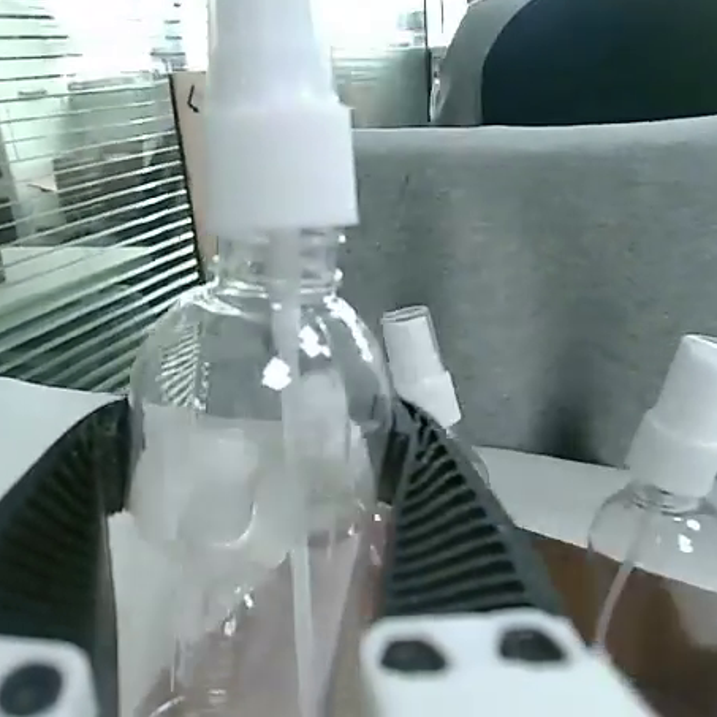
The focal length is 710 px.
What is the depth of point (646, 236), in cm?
34.5
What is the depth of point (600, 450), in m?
0.395
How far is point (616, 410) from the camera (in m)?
0.382
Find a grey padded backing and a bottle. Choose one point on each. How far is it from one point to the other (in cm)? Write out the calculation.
Grey padded backing: pixel (562, 250), depth ~ 36.5 cm
Bottle: pixel (421, 380), depth ~ 25.5 cm
Offset in the image plane ~ 11.0 cm
Depth offset = 36.5 - 25.5 = 11.0 cm
Straight-line distance = sqrt(offset in the image plane**2 + depth offset**2) = sqrt(11.0**2 + 11.0**2) = 15.6 cm
